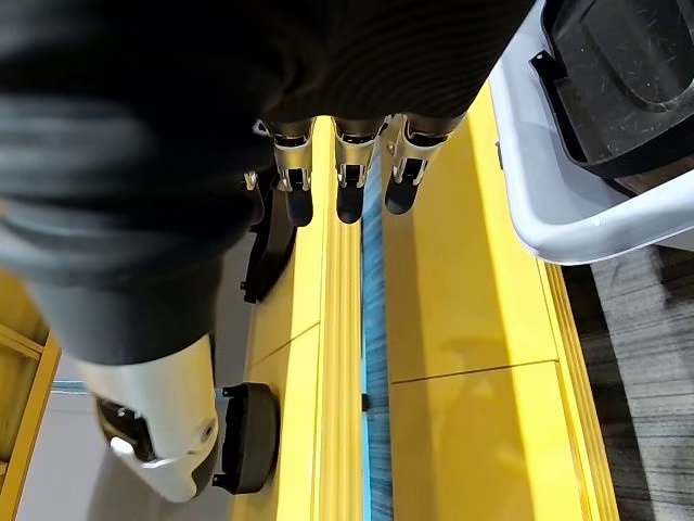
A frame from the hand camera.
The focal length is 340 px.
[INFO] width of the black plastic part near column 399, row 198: 13 mm.
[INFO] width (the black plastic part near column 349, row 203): 13 mm.
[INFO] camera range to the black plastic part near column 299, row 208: 166 mm.
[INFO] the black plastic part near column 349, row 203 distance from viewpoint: 166 mm.
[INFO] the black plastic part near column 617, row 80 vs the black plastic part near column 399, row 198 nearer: The black plastic part near column 399, row 198.
